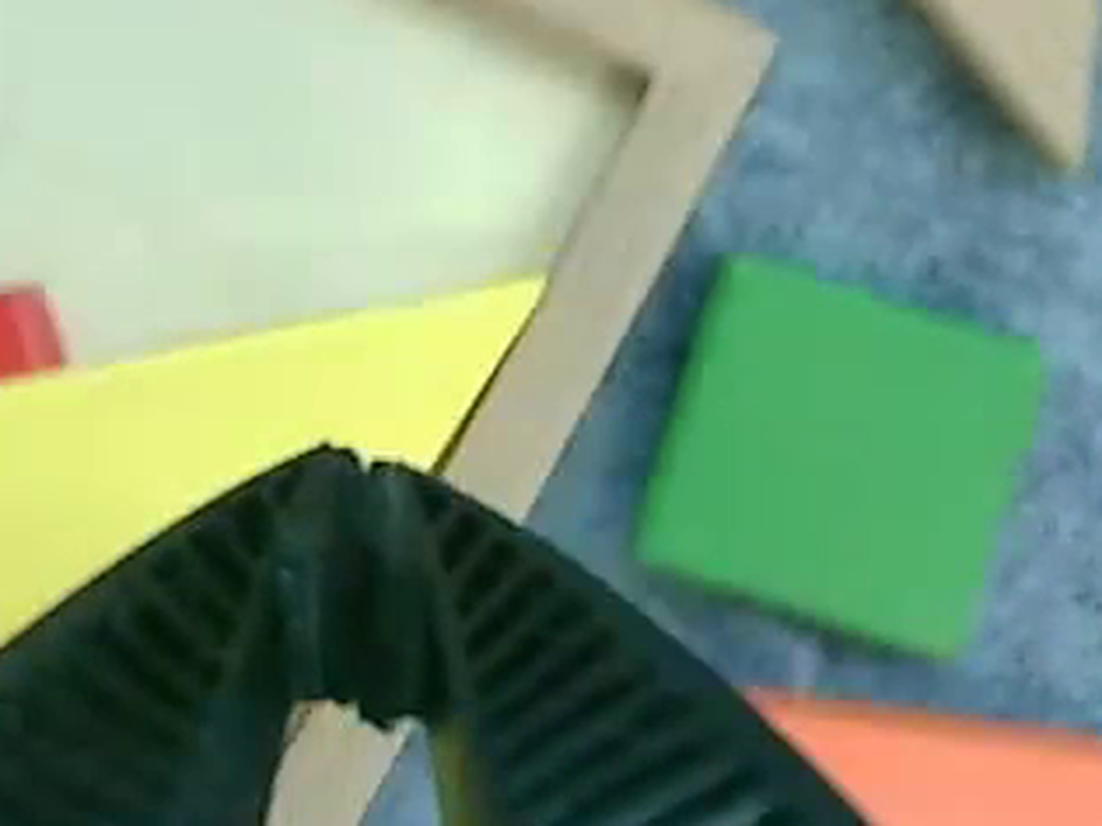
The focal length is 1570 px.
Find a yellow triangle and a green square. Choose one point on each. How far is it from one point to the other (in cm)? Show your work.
Yellow triangle: pixel (40, 477), depth ≈ 16.3 cm
Green square: pixel (848, 439), depth ≈ 16.2 cm
Gap in the image plane ≈ 8.3 cm
Depth gap = 16.3 - 16.2 = 0.1 cm
Straight-line distance = √(gap in the image plane² + depth gap²) = √(8.3² + 0.1²) = 8.3 cm
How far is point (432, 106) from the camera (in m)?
0.171
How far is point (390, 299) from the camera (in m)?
0.171
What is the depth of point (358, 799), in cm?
16.5
